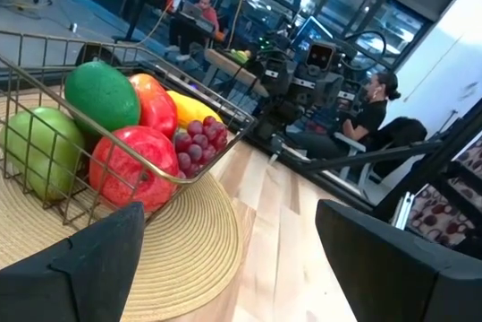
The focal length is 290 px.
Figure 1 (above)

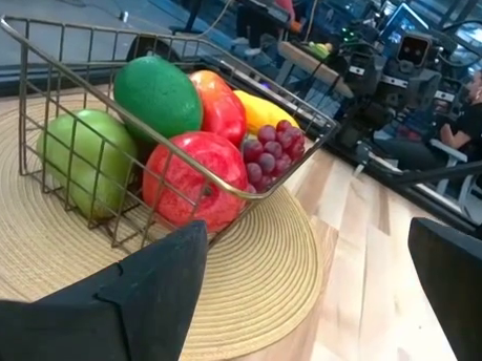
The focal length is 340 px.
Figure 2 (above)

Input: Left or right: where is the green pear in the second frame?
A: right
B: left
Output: B
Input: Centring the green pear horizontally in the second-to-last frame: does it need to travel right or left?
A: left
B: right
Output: B
